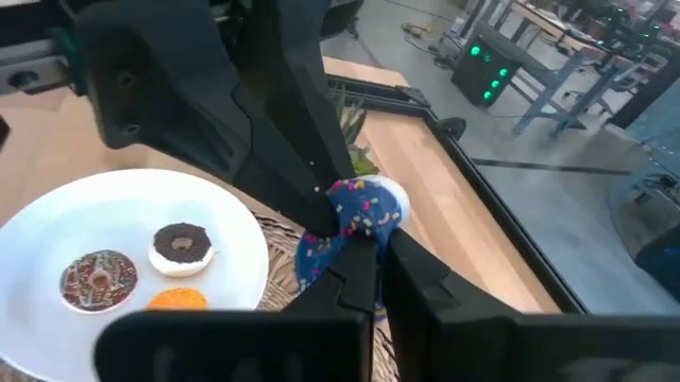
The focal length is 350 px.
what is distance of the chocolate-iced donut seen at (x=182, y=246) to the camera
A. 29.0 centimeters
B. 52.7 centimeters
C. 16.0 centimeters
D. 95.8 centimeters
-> A
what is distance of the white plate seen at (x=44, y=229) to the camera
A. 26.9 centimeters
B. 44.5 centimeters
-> A
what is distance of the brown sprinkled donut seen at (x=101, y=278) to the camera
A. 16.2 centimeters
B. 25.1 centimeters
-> B
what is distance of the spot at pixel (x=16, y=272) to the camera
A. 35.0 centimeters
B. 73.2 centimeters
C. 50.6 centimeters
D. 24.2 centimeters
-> D
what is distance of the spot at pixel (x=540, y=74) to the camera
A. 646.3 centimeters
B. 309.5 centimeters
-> B
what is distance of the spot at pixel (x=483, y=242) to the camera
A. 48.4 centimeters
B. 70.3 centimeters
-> A
